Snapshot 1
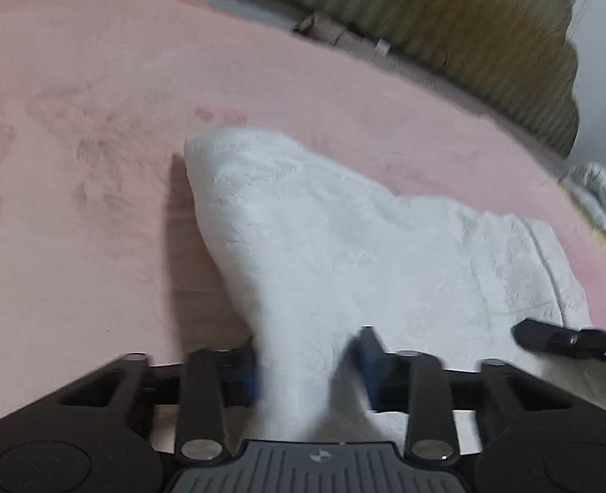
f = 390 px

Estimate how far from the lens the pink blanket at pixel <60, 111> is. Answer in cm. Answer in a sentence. The estimated depth of the pink blanket at pixel <60, 111> from the camera is 19.9 cm.
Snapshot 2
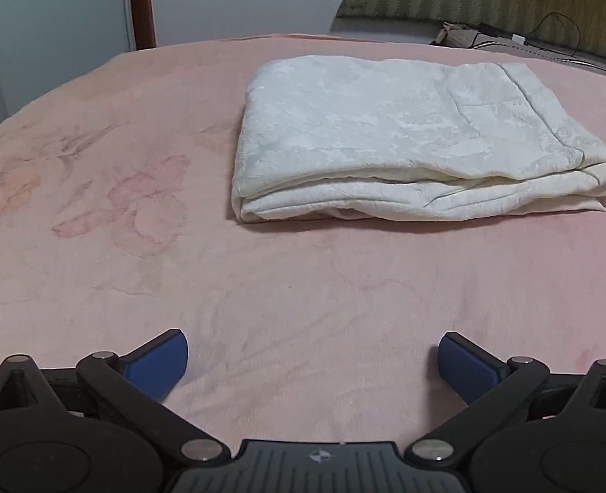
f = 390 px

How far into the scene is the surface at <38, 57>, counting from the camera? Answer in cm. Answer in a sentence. In camera coordinates, the surface at <38, 57> has a depth of 78.1 cm.
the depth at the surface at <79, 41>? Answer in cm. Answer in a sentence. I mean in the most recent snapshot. The distance from the camera to the surface at <79, 41> is 95.4 cm.
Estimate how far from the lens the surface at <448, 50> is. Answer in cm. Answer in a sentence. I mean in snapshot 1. The range from the camera to the surface at <448, 50> is 142.0 cm.
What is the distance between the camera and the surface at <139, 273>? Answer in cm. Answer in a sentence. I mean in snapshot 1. The z-distance from the camera to the surface at <139, 273> is 15.3 cm.
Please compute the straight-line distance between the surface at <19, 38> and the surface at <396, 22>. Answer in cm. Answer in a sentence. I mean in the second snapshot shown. distance from the surface at <19, 38> to the surface at <396, 22> is roughly 125.1 cm
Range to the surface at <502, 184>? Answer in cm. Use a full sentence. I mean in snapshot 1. The distance between the camera and the surface at <502, 184> comes out to 52.3 cm.
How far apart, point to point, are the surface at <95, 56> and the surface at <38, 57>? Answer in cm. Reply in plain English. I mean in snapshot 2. Straight-line distance, the surface at <95, 56> to the surface at <38, 57>: 31.9 cm.
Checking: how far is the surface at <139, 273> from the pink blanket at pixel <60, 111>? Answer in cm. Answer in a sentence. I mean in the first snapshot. The Euclidean distance from the surface at <139, 273> to the pink blanket at pixel <60, 111> measures 13.4 cm.
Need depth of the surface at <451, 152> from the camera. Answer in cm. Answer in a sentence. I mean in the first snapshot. Along the camera's viewing axis, the surface at <451, 152> is 50.7 cm out.
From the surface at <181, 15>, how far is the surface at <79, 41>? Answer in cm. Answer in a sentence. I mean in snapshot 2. The estimated distance from the surface at <79, 41> to the surface at <181, 15> is 50.6 cm.
